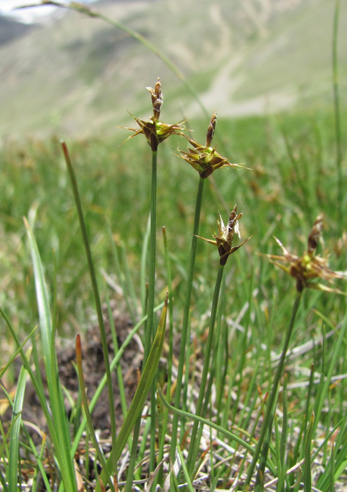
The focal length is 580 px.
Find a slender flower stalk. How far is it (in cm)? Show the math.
Pixel: (152, 140)
Edge pixels: (129, 479), (158, 81)
Apparent size = √((158 - 129)² + (479 - 81)²) = 399 px
True size ≈ 8.5 cm
Depth = focal length × true size / apparent size = 580 × 8.5 / 399 = 12.4 cm
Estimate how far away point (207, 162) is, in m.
0.120
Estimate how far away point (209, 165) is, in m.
0.121
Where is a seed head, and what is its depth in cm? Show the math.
Pixel: (205, 153)
Edge pixels: (206, 177), (214, 111)
Apparent size = √((214 - 206)² + (177 - 111)²) = 66 px
True size ≈ 1.4 cm
Depth = focal length × true size / apparent size = 580 × 1.4 / 66 = 12.3 cm
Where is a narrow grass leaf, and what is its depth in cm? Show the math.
Pixel: (95, 293)
Edge pixels: (63, 143), (115, 470)
Apparent size = √((115 - 63)² + (470 - 143)²) = 331 px
True size ≈ 6.6 cm
Depth = focal length × true size / apparent size = 580 × 6.6 / 331 = 11.6 cm
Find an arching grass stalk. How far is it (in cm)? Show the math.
Pixel: (224, 254)
Edge pixels: (190, 474), (234, 207)
Apparent size = √((234 - 190)² + (474 - 207)²) = 271 px
True size ≈ 5.7 cm
Depth = focal length × true size / apparent size = 580 × 5.7 / 271 = 12.2 cm
